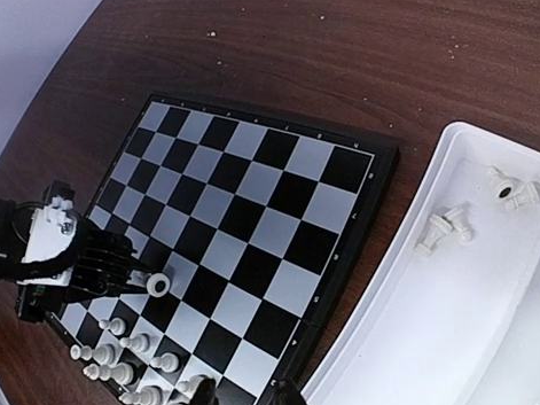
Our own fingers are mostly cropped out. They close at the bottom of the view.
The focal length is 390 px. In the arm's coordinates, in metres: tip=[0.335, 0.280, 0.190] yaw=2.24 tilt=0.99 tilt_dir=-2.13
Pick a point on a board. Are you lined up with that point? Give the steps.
Board: at (248, 203)
Where the gripper would land if it went straight down: (366, 380)
Offset right in the picture ≈ -0.074 m
Offset up in the picture ≈ 0.140 m
Picture right, in the arm's axes = (cos(yaw), sin(yaw)) = (cos(2.24), sin(2.24)) = (-0.620, 0.784)
Picture up, in the arm's axes = (-sin(yaw), cos(yaw)) = (-0.784, -0.620)
Move = offset right · picture right + offset up · picture up = -0.074 · (-0.620, 0.784) + 0.140 · (-0.784, -0.620) = (-0.064, -0.145) m
Goal = tip + move = (0.335, 0.280) + (-0.064, -0.145) = (0.271, 0.135) m
Distance to move = √((-0.064)² + (-0.145)²) = 0.158 m
Lined up (within 0.02 m)? 0.158 ≥ 0.02, so no
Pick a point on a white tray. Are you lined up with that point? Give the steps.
White tray: at (464, 358)
Where the gripper would land if it went straight down: (366, 380)
Offset right in the picture ≈ 0.066 m
Offset up in the picture ≈ 0.004 m
Picture right, in the arm's axes = (cos(yaw), sin(yaw)) = (cos(2.24), sin(2.24)) = (-0.620, 0.784)
Picture up, in the arm's axes = (-sin(yaw), cos(yaw)) = (-0.784, -0.620)
Move = offset right · picture right + offset up · picture up = 0.066 · (-0.620, 0.784) + 0.004 · (-0.784, -0.620) = (-0.044, 0.049) m
Goal = tip + move = (0.335, 0.280) + (-0.044, 0.049) = (0.291, 0.329) m
Distance to move = √((-0.044)² + 0.049²) = 0.066 m
Lined up (within 0.02 m)? 0.066 ≥ 0.02, so no
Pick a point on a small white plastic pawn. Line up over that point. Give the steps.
Small white plastic pawn: at (456, 215)
Where the gripper would land if it went straight down: (366, 380)
Offset right in the picture ≈ 0.076 m
Offset up in the picture ≈ 0.096 m
Picture right, in the arm's axes = (cos(yaw), sin(yaw)) = (cos(2.24), sin(2.24)) = (-0.620, 0.784)
Picture up, in the arm's axes = (-sin(yaw), cos(yaw)) = (-0.784, -0.620)
Move = offset right · picture right + offset up · picture up = 0.076 · (-0.620, 0.784) + 0.096 · (-0.784, -0.620) = (-0.122, 0.000) m
Goal = tip + move = (0.335, 0.280) + (-0.122, 0.000) = (0.213, 0.280) m
Distance to move = √((-0.122)² + 0.000²) = 0.122 m
Lined up to begin with (within 0.02 m)? 0.122 ≥ 0.02, so no
